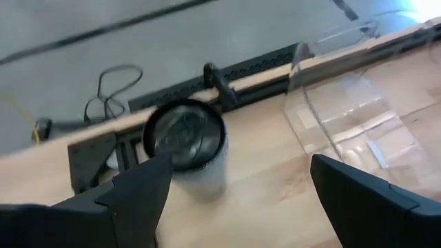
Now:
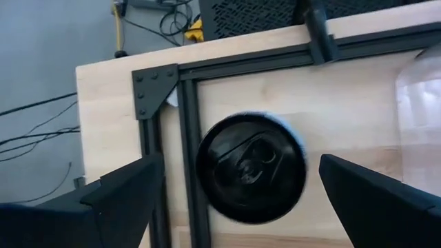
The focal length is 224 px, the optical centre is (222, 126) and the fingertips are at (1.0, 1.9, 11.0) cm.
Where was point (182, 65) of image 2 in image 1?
[120, 131]
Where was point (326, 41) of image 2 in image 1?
[230, 93]
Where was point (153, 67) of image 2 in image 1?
[91, 138]
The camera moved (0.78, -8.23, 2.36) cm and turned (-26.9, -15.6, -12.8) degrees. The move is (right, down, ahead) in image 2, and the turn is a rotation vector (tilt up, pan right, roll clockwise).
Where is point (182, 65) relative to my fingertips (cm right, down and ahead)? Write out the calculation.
Same point in image 1: (120, 131)
Lens distortion: small
Corrected for the turn = (120, 131) rotated by (26.9, 15.6, 12.8) degrees = (193, 5)
Shift in y = 5 - 65 = -60 px
Pixels from centre = 5 - 126 = -121 px
Depth = (focal length · move down - pixels from centre · move ahead) / shift = (224 · (-8.23) - (-121) · 2.36) / (-60) = (-1843.52 - (-285.56)) / (-60) = -1557.96 / (-60) = 26.0 cm
Right of the camera = (x - centre x) · depth / focal length = (182 - 222) · 26.0 / 224 = -4.6 cm
Down from the camera = (y - centre y) · depth / focal length = (65 - 126) · 26.0 / 224 = -7.1 cm
Offset = (right, down, depth) - fingertips = (-4.6, -7.1, 26.0) - (1.0, 1.9, 11.0) = (-5.6, -9.0, 15.0) cm
Between the fingers? no
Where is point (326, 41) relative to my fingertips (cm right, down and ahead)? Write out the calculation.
Same point in image 1: (230, 93)
Lens distortion: small
Corrected for the turn = (230, 93) rotated by (26.9, 15.6, 12.8) degrees = (326, -27)
Shift in y = -27 - 41 = -68 px
Pixels from centre = -27 - 126 = -153 px
Depth = (focal length · move down - pixels from centre · move ahead) / shift = (224 · (-8.23) - (-153) · 2.36) / (-68) = (-1843.52 - (-361.08)) / (-68) = -1482.44 / (-68) = 21.8 cm
Right of the camera ≈ 10.3 cm
Down from the camera ≈ -8.3 cm
Offset = (right, down, depth) - fingertips = (10.3, -8.3, 21.8) - (1.0, 1.9, 11.0) = (9.3, -10.2, 10.8) cm
Between the fingers? no
